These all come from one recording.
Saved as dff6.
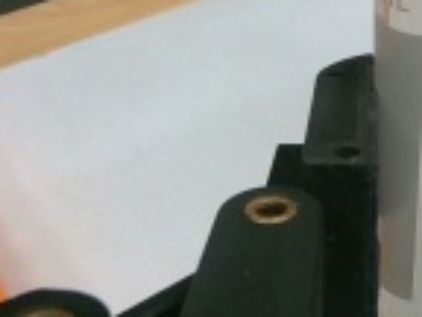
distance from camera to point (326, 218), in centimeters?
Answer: 7.7 cm.
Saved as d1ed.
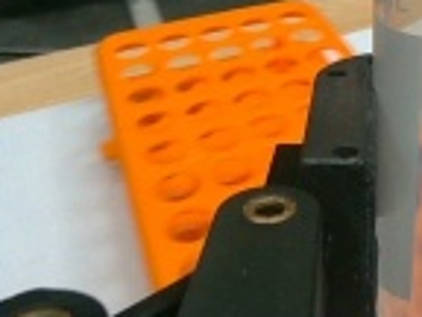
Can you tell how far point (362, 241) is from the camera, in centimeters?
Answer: 7.8 cm.
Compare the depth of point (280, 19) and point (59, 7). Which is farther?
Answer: Point (59, 7).
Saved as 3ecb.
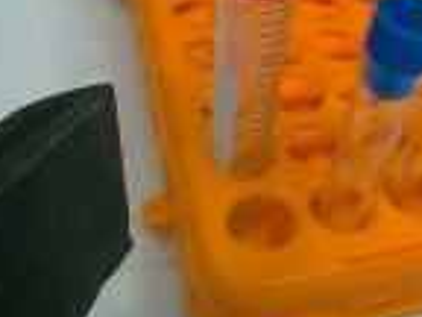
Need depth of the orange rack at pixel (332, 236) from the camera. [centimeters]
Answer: 16.8 cm.
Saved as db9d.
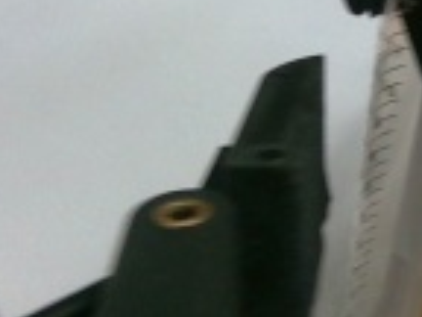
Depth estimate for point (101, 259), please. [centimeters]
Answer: 26.4 cm.
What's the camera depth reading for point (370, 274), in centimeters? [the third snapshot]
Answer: 16.6 cm.
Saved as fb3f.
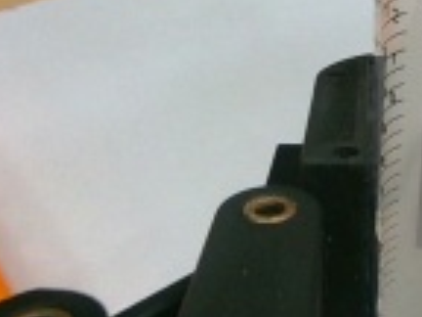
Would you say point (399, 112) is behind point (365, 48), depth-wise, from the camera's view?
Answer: No.
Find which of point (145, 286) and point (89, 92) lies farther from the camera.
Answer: Point (89, 92).
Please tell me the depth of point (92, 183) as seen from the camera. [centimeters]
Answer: 30.9 cm.
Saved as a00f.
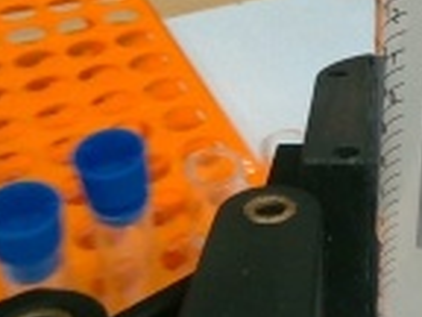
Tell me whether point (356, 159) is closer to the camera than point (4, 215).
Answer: Yes.
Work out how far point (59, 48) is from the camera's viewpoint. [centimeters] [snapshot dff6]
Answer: 41.9 cm.
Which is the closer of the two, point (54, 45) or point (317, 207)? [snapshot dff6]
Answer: Point (317, 207).
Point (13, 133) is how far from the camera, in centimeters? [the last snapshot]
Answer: 27.6 cm.
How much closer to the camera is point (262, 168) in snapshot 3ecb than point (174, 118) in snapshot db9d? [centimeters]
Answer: 13.7 cm.
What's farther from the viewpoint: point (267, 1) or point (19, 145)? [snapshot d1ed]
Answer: Point (267, 1).
